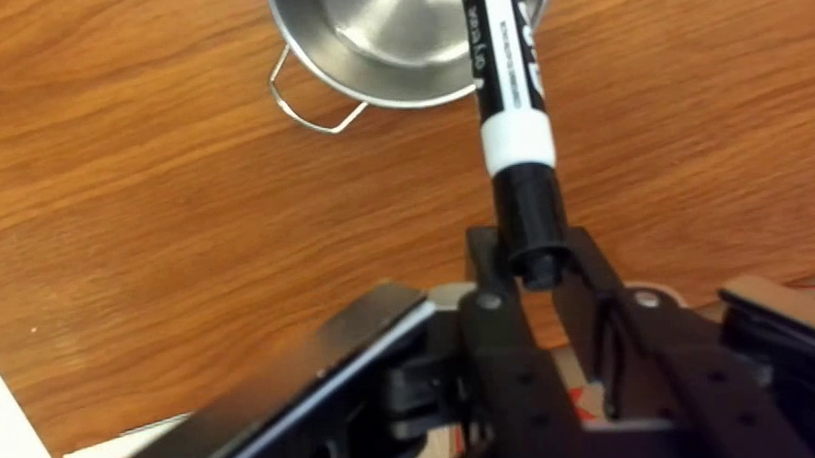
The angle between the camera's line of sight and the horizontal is 68°.
